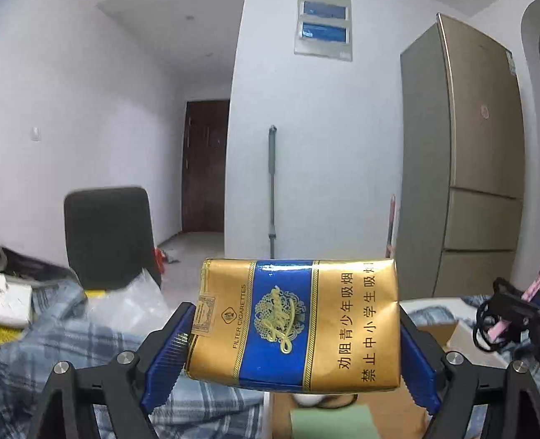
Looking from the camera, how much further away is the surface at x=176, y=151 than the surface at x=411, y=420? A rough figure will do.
Roughly 139 inches.
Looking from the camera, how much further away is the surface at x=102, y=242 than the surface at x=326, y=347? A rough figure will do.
Roughly 27 inches.
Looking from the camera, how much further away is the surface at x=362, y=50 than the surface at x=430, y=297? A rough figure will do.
Roughly 10 inches.
